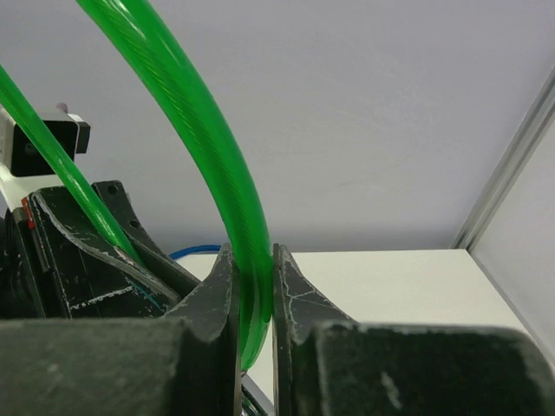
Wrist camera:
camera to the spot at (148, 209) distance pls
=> 67.2 cm
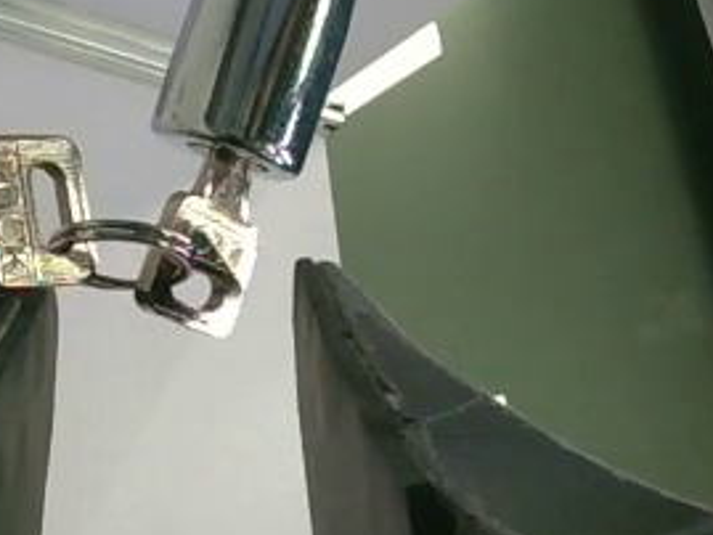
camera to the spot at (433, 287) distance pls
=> 170.6 cm
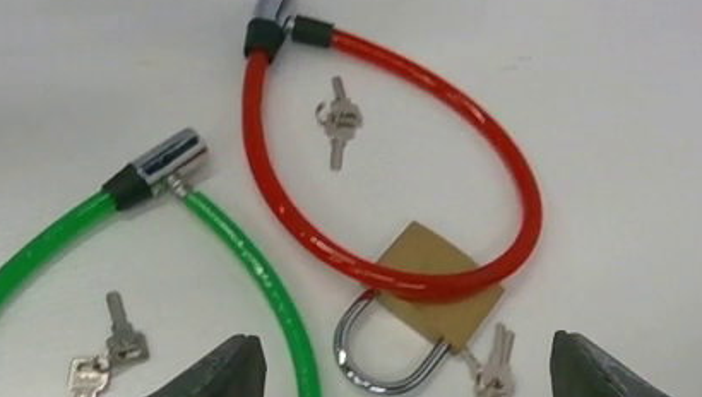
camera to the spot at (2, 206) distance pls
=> 40.6 cm
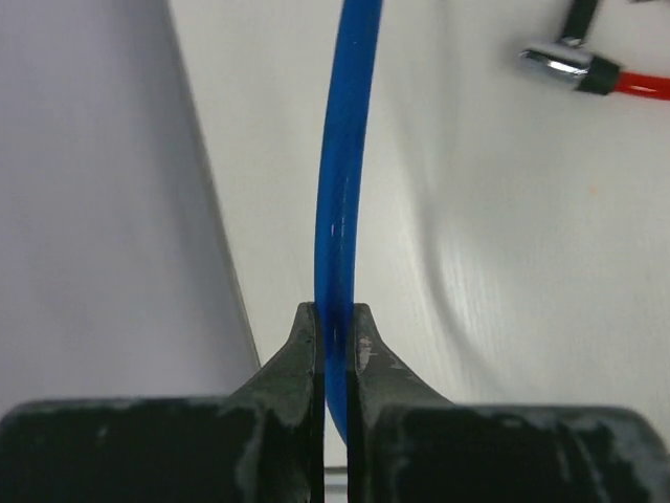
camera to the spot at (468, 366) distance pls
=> 35.4 cm
